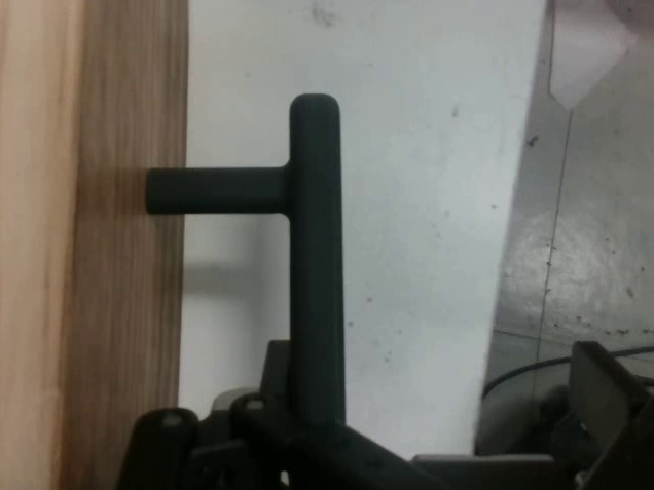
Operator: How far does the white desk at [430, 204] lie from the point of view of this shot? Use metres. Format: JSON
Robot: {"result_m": 0.255}
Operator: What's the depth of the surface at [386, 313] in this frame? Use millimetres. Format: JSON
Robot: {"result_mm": 247}
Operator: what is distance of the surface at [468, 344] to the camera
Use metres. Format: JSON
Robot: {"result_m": 0.245}
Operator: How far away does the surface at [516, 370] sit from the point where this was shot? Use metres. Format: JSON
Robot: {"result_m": 0.798}
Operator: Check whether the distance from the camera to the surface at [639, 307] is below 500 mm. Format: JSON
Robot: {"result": false}
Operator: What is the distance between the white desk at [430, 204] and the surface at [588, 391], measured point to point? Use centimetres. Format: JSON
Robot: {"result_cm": 11.1}
